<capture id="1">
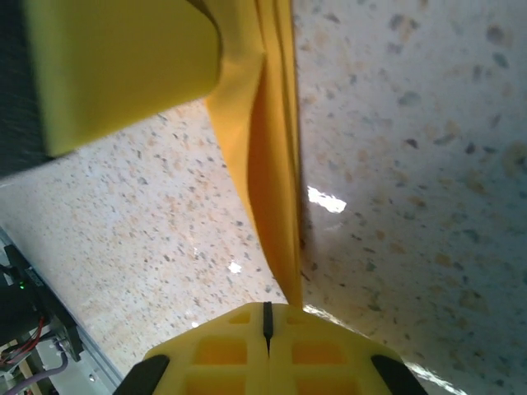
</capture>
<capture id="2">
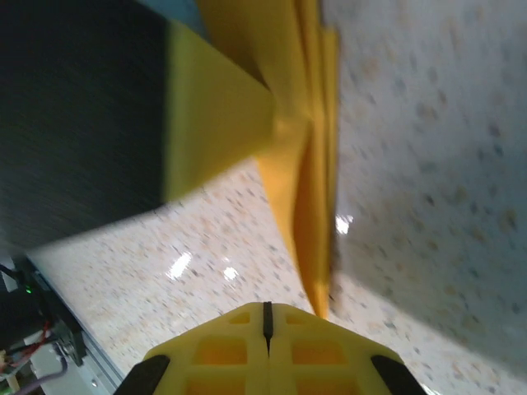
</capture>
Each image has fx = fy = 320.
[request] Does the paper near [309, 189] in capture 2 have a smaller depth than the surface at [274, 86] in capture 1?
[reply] No
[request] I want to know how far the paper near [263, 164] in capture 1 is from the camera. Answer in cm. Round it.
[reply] Approximately 8 cm
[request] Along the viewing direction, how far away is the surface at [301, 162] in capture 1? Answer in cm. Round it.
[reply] Approximately 8 cm
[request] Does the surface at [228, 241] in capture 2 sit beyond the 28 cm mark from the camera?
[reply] No
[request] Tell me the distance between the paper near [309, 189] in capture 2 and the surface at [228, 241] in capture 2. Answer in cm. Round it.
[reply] Approximately 5 cm
